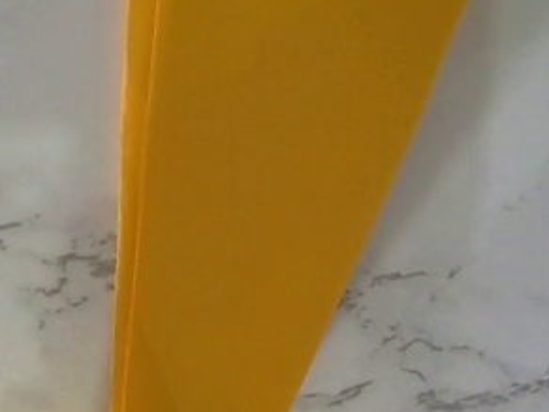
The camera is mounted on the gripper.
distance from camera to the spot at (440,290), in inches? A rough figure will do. The camera is 4 in from the spot at (440,290).
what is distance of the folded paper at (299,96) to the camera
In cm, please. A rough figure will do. Maybe 9 cm.
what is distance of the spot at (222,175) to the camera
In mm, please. 89 mm, roughly.
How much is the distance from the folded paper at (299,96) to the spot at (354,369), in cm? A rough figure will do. I'd say 4 cm.
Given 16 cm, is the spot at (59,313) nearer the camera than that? Yes.
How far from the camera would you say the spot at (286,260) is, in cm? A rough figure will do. It's about 10 cm away.
